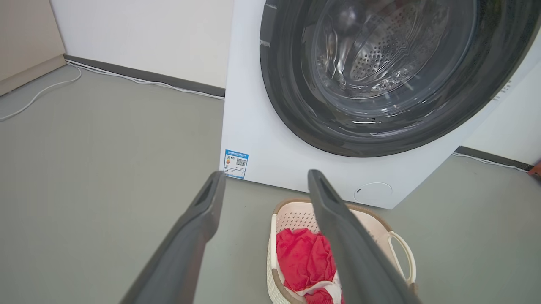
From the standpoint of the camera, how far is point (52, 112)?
747mm

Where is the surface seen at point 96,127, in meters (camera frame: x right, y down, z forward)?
(-0.640, -0.123, 0.752)

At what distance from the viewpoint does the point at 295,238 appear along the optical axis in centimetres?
59.9

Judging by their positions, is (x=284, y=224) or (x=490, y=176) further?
(x=490, y=176)

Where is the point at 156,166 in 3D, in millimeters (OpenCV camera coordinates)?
(-382, 20, 698)

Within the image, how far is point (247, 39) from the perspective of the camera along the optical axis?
463 millimetres

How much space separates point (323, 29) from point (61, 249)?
76.4 centimetres

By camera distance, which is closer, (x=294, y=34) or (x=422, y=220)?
(x=294, y=34)

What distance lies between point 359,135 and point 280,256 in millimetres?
388

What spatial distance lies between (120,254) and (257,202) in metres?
0.385

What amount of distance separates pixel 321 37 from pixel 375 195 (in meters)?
0.527

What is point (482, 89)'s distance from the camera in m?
0.428

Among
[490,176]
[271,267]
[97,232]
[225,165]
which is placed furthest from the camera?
[490,176]

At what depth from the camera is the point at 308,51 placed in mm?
460

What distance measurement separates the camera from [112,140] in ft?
2.397

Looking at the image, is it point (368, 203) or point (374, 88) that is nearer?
point (374, 88)

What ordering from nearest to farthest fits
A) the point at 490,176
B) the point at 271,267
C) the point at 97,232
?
the point at 271,267
the point at 97,232
the point at 490,176

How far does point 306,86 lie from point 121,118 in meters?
0.753

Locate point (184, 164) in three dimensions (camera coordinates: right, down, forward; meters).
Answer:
(-0.304, 0.012, 0.738)

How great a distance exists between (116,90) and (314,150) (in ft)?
3.089

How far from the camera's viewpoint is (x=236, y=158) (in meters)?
0.701

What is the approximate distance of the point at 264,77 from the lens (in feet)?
1.629

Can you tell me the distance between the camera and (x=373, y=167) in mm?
631
